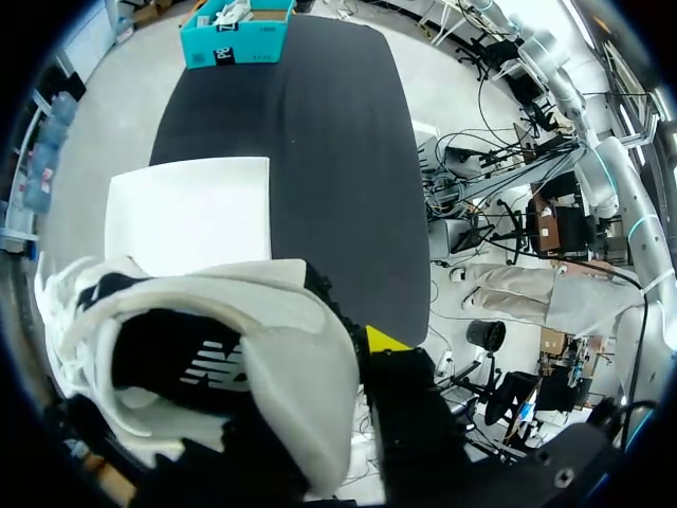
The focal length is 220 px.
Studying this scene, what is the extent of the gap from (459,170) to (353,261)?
117.8 cm

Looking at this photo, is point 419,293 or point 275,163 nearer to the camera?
point 275,163

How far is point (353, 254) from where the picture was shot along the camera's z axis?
49.4 centimetres

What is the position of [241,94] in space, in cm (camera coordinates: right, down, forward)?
(-25.8, -39.3, 42.2)

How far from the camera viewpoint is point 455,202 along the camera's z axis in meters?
1.262

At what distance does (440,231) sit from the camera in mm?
1186

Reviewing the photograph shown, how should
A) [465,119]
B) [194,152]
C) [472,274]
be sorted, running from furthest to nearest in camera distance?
[465,119]
[472,274]
[194,152]

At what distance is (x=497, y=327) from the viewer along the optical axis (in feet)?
4.497

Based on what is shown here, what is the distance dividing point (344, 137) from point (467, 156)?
42.20 inches

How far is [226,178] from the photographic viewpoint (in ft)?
0.928

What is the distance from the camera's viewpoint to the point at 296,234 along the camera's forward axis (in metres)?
0.455

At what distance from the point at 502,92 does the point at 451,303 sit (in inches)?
150.87

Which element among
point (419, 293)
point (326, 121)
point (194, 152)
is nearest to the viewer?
point (194, 152)

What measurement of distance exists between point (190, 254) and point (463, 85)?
3189 mm

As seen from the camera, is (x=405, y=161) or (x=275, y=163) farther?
(x=405, y=161)

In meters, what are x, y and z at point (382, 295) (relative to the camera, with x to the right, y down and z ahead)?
(0.092, 0.109, 0.512)

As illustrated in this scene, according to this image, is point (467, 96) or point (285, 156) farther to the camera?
point (467, 96)

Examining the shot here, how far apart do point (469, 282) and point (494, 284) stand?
33.5cm

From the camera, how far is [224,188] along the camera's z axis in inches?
11.09

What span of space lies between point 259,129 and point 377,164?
0.300 metres

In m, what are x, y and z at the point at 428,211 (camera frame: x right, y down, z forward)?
(0.536, -0.240, 1.310)

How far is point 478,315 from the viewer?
1612mm

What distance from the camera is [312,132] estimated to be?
47.8 cm
